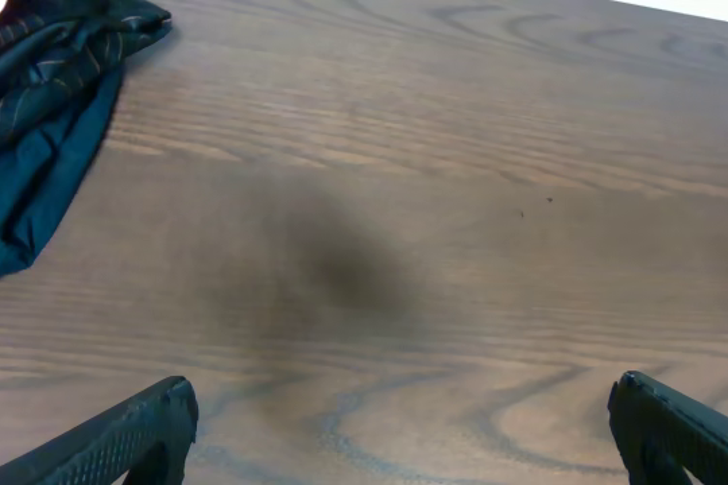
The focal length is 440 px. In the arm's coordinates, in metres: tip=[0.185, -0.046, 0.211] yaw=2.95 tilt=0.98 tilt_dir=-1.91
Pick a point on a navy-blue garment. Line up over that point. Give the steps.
Navy-blue garment: pixel (24, 177)
Going straight down, the gripper lands at: (325, 457)
Error right in the image ≈ -0.224 m
Error up in the image ≈ 0.166 m
Image right, in the arm's axes = (cos(yaw), sin(yaw)) = (cos(2.95), sin(2.95)) = (-0.982, 0.190)
Image up, in the arm's axes = (-sin(yaw), cos(yaw)) = (-0.190, -0.982)
Move = error right × image right + error up × image up = -0.224 × (-0.982, 0.190) + 0.166 × (-0.190, -0.982) = (0.188, -0.206) m
New position = tip + move = (0.185, -0.046) + (0.188, -0.206) = (0.373, -0.252) m
Length of the move = √(0.188² + (-0.206)²) = 0.279 m
Already lined up (within 0.02 m)? 0.279 ≥ 0.02, so no
